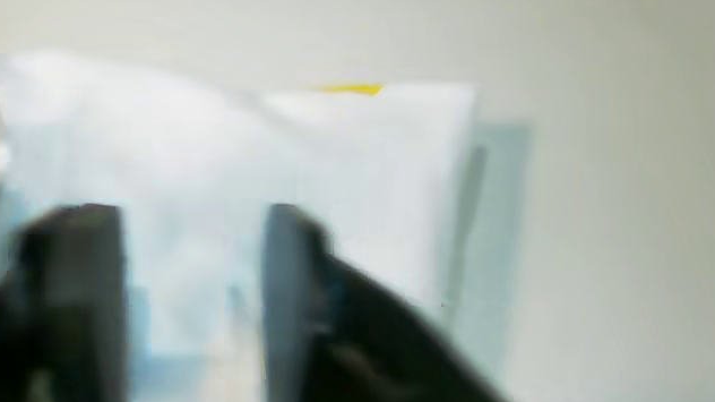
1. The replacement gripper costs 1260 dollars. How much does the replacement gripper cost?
1260 dollars
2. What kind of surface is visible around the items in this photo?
It is a plain, smooth-looking surface in a light off-white or beige colour.
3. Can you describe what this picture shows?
A blurry close-up shows dark gripper fingers over a whitish, sheet-like item with a small bit of yellow at its top edge.
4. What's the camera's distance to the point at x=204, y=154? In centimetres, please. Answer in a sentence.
Along the camera's viewing axis, the point at x=204, y=154 is 26.5 cm out.
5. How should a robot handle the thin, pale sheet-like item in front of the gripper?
Gently, pinching it by an edge
